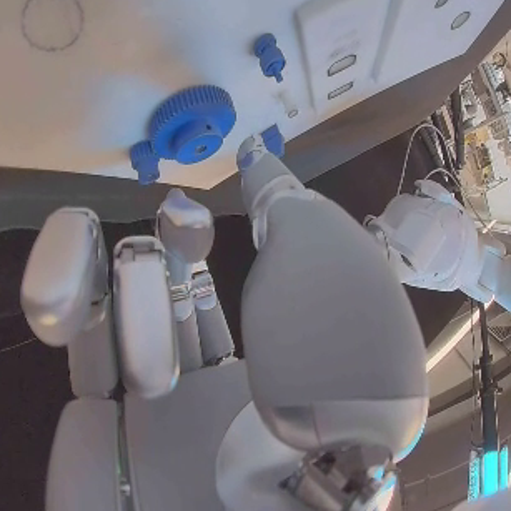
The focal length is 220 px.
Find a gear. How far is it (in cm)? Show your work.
Location: (192, 127)
Endpoints: (151, 145), (232, 105)
Apparent size = √((232 - 151)² + (145 - 105)²) = 90 px
Physical size ≈ 5.7 cm
Depth = focal length × physical size / apparent size = 220 × 5.7 / 90 = 13.9 cm
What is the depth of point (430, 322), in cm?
102.4
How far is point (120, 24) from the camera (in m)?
0.067
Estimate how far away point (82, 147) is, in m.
0.121
